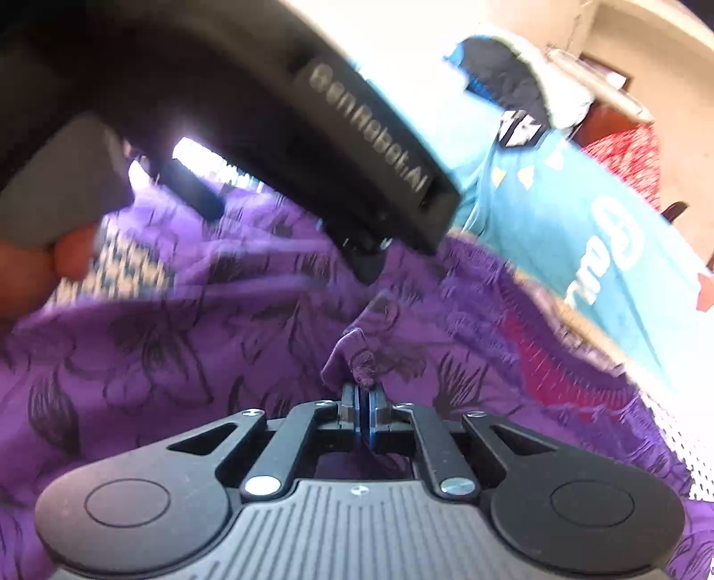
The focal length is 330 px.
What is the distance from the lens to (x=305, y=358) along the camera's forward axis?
0.174 meters

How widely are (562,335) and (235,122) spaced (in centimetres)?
29.6

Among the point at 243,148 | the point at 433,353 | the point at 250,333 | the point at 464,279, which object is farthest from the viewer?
the point at 464,279

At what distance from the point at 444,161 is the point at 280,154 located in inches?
12.56

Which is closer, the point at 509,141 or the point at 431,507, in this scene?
the point at 431,507

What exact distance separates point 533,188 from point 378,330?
0.865 ft

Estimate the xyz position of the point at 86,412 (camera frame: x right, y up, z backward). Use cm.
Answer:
(-12.2, -4.6, -10.6)

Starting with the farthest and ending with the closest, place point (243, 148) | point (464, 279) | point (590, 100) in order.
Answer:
point (590, 100) → point (464, 279) → point (243, 148)

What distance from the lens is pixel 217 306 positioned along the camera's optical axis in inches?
6.71

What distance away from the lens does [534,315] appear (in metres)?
0.268

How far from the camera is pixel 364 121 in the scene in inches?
3.07

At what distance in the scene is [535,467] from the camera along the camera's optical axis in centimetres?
5.6

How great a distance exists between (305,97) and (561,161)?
36.0 centimetres

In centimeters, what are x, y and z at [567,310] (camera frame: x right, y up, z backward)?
(23.0, 0.0, -31.6)

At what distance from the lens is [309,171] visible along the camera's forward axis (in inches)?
3.53

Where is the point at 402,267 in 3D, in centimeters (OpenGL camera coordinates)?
(3.4, 3.3, -25.6)

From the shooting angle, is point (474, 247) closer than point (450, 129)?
Yes

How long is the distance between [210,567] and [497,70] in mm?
1294

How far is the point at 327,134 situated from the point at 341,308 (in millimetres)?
140

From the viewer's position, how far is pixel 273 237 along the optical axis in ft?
0.781

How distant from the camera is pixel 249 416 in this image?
0.272 feet

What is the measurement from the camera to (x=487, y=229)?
34.7cm

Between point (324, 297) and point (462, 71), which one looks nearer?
point (324, 297)
